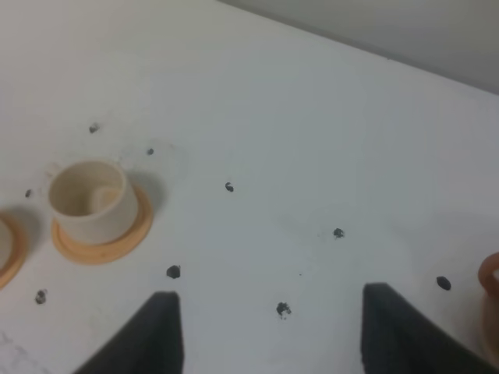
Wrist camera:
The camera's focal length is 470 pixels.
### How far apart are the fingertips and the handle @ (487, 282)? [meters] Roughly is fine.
0.23

